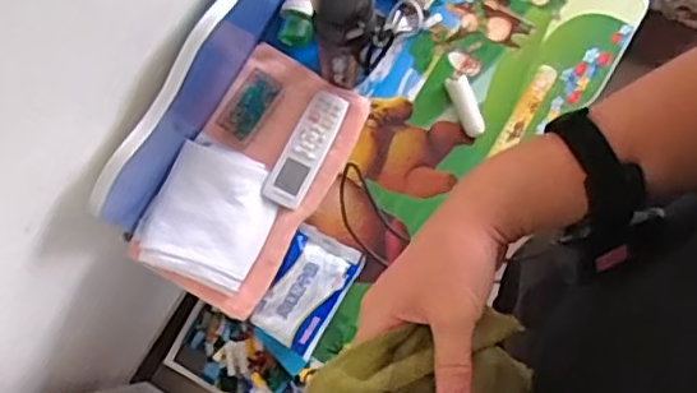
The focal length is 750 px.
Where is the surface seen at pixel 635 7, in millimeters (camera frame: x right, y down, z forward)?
(393, -260, 1022)

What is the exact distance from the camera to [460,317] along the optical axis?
0.44 m

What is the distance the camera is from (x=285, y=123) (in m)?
0.96

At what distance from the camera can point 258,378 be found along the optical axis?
144.7 cm

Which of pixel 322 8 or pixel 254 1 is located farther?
pixel 254 1

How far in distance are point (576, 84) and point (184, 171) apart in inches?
20.85

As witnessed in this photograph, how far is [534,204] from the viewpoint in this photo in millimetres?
453

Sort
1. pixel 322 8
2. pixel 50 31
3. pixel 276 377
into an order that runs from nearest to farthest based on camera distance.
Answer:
pixel 50 31, pixel 322 8, pixel 276 377

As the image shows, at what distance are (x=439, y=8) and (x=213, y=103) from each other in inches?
13.22

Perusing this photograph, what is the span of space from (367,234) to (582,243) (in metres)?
0.49

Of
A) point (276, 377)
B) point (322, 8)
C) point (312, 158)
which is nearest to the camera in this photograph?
point (322, 8)

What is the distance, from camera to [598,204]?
1.530ft

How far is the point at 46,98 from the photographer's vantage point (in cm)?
71.5

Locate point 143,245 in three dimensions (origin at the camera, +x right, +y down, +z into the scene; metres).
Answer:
(-0.252, 0.060, 0.916)

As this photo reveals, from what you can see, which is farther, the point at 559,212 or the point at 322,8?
the point at 322,8

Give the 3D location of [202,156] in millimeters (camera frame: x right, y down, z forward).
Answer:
(-182, -50, 929)

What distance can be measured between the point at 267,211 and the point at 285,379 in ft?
1.98

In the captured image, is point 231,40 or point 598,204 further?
point 231,40

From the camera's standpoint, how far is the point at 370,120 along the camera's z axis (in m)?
1.00

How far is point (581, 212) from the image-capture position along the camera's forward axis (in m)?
0.47

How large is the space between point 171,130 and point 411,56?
332mm

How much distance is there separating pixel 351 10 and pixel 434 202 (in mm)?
293

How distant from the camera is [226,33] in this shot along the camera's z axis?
97.2 cm
